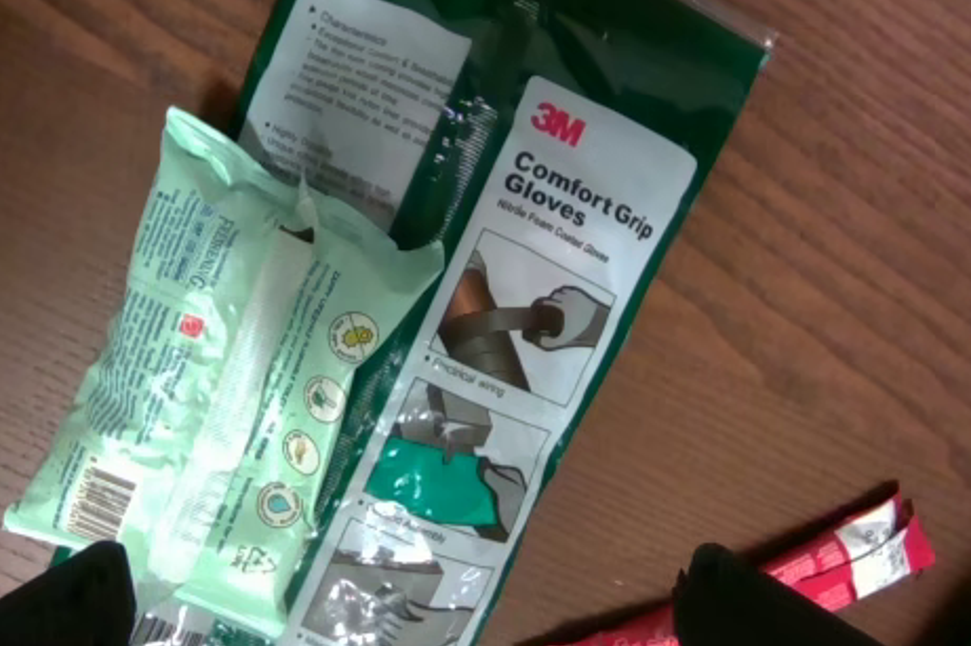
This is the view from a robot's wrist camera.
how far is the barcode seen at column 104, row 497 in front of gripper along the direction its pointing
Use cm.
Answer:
The barcode seen at column 104, row 497: 7.4 cm.
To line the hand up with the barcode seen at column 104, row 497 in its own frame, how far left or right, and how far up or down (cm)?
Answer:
To line the gripper up with the barcode seen at column 104, row 497 in its own frame, it should move 7.9 cm left and 4.6 cm down.
